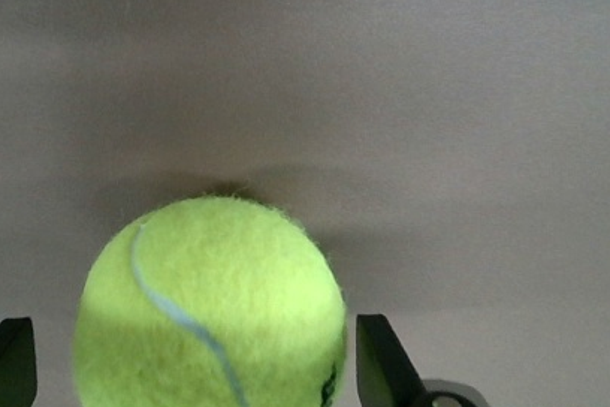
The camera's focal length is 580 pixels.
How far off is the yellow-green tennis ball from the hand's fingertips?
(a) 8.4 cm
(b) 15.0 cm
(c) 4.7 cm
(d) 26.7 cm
c
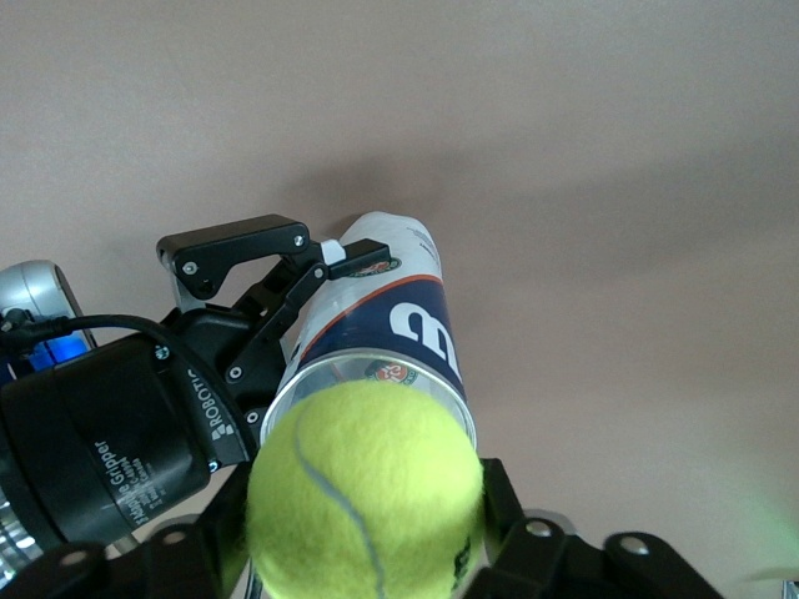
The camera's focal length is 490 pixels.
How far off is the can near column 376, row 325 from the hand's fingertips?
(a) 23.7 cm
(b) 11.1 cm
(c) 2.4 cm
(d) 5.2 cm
d
